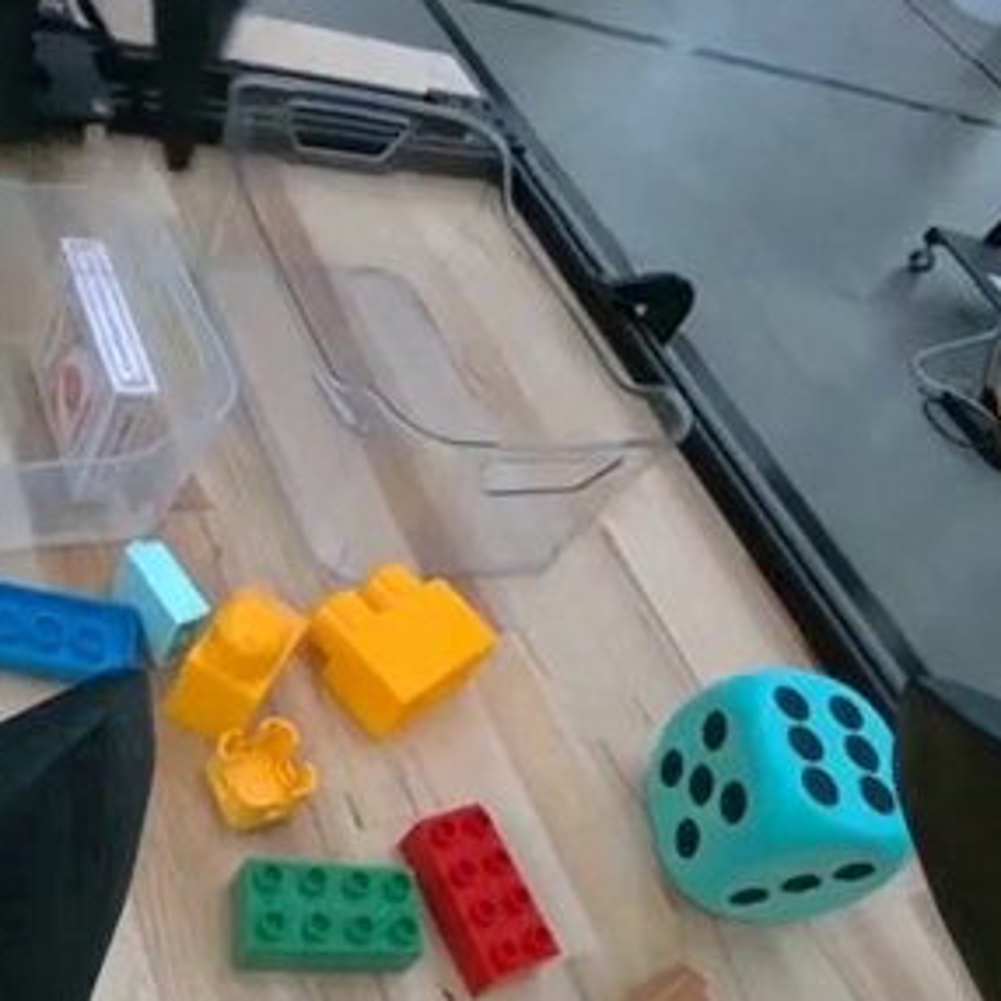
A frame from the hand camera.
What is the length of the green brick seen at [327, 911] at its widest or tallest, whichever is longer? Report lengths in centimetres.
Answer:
6.5
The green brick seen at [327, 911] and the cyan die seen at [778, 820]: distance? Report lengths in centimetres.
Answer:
17.9
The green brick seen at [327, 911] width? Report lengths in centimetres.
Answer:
3.5
